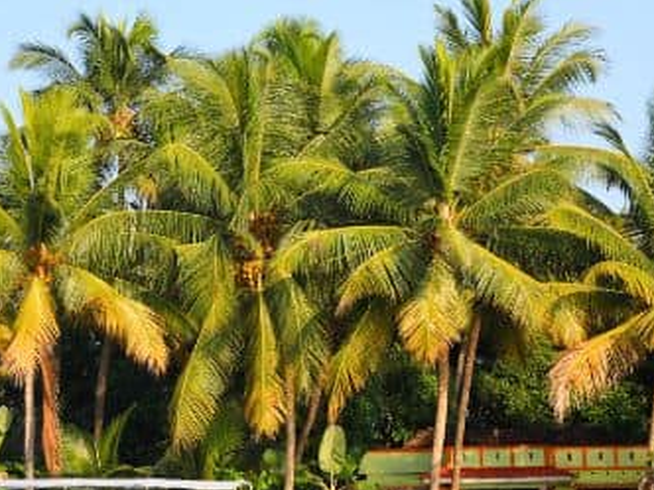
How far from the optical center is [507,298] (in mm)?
35535

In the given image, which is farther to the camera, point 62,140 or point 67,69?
point 67,69

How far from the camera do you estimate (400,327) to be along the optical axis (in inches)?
1396

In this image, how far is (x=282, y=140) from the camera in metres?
39.0

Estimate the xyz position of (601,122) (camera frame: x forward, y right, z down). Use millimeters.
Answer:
(39516, 6458, -2866)

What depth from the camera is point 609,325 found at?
37907mm

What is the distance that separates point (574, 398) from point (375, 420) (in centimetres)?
839

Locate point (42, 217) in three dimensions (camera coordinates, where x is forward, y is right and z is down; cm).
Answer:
(3711, -634, -62)

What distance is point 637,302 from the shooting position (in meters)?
36.9

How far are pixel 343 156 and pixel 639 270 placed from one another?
307 inches

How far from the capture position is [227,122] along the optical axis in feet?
126

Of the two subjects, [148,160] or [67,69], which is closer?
[148,160]

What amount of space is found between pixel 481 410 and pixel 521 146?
10.7 meters

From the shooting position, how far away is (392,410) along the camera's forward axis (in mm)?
45069

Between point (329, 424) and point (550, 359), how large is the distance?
6762 millimetres

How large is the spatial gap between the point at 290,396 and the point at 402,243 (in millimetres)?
4380

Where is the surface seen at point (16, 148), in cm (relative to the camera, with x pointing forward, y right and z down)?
(3713, -691, -215)

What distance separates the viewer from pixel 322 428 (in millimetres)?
43705

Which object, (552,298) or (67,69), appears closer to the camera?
(552,298)

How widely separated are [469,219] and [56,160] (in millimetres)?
9270

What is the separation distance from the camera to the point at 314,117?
40609 mm
